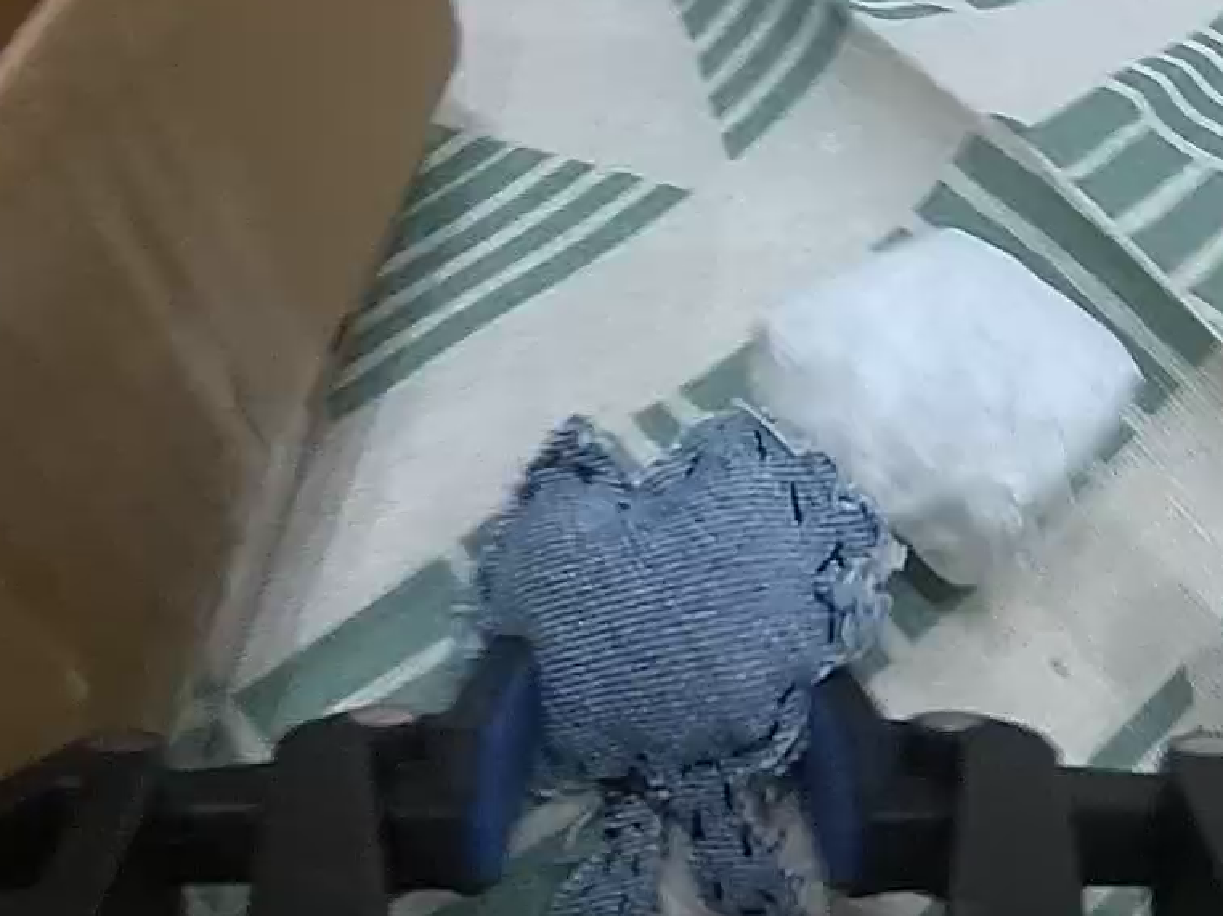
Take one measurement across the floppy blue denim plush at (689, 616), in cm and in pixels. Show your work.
True span ≈ 6.0 cm
Edge pixels: (679, 440), (706, 901)
Span in the image = √((706 - 679)² + (901 - 440)²) = 462 px
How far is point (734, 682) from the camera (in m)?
0.135
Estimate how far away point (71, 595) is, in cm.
11.3
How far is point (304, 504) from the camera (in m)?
0.178
